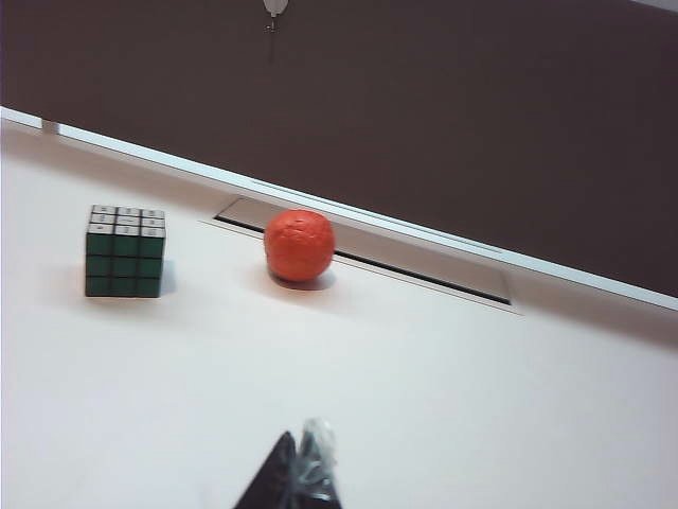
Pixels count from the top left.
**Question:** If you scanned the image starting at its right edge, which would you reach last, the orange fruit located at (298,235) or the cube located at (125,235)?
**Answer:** the cube

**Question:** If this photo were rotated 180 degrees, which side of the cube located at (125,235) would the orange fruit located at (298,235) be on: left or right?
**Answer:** left

